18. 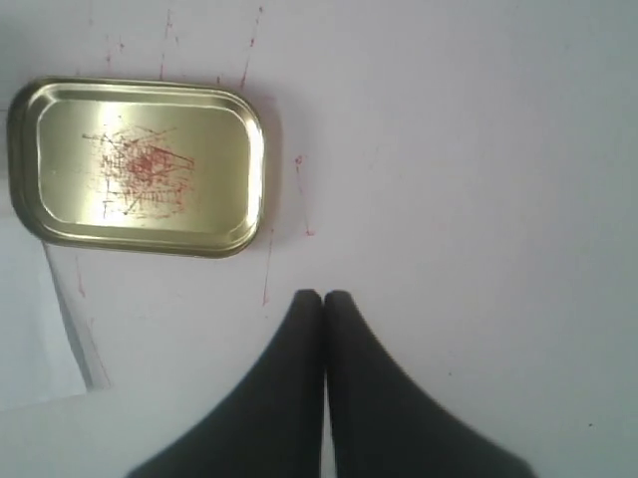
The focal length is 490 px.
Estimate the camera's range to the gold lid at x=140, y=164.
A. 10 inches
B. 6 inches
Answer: A. 10 inches
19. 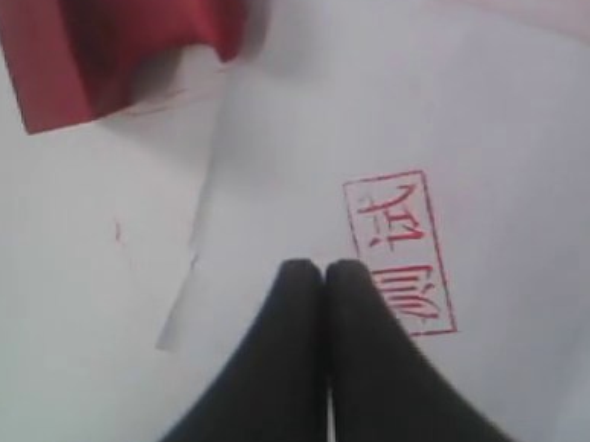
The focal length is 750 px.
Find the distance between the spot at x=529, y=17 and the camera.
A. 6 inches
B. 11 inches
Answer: A. 6 inches
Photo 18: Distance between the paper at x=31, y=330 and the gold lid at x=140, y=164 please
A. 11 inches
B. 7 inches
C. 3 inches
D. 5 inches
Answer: D. 5 inches
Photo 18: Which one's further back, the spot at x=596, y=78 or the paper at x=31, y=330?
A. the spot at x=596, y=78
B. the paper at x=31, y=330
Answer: B. the paper at x=31, y=330
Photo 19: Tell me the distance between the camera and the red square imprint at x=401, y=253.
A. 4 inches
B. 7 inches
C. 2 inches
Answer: B. 7 inches
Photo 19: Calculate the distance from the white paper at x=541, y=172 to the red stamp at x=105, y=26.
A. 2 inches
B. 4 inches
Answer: B. 4 inches
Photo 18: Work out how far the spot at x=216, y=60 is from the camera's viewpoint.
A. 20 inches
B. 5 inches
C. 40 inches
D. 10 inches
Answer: D. 10 inches
